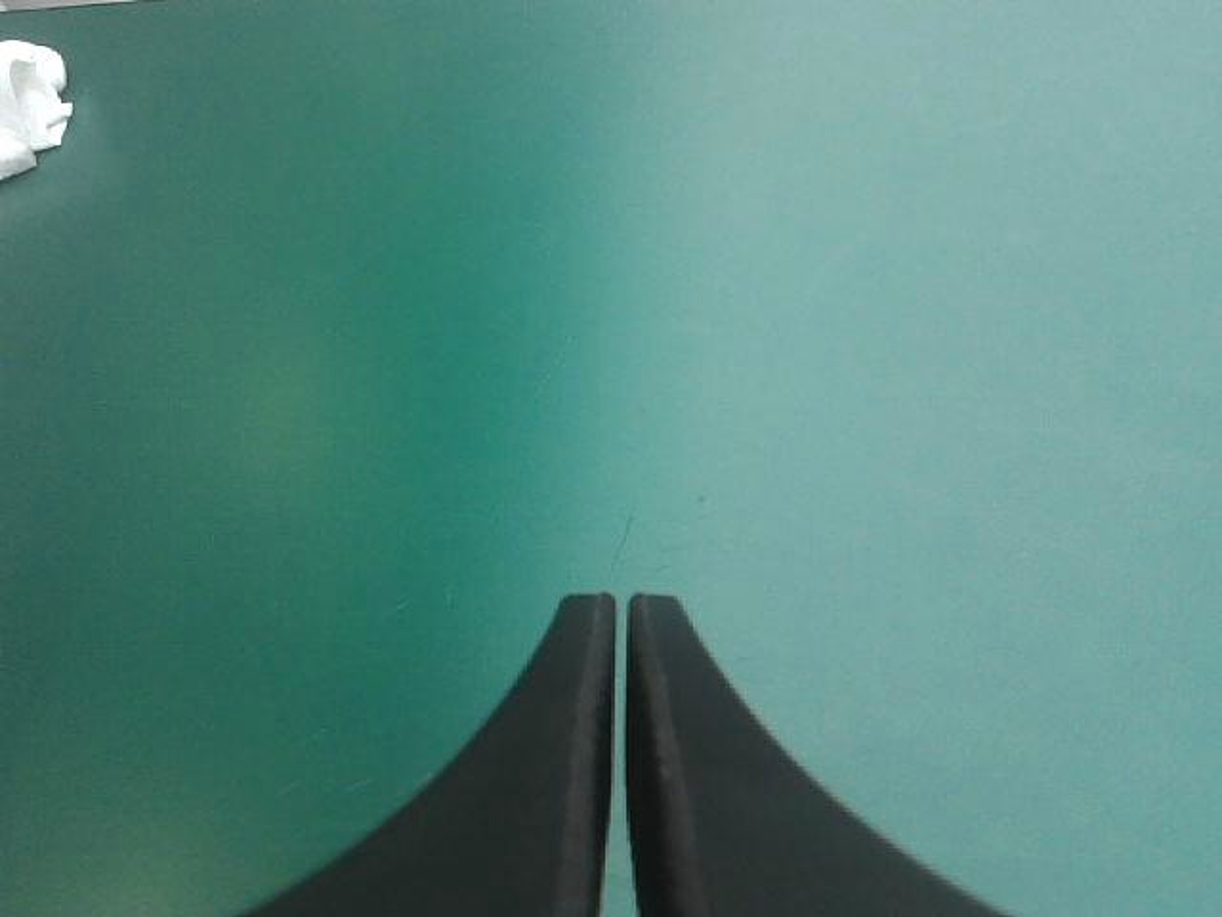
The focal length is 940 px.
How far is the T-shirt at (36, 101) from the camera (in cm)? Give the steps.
Actual span ≈ 8.3 cm
Edge pixels: (36, 44), (36, 165)
Apparent span = 165 - 44 = 121 px
Depth = focal length × actual span / apparent span = 940 × 8.3 / 121 = 64.5 cm
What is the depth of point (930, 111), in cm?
53.4
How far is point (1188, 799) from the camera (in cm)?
35.5
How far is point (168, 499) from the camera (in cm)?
48.9
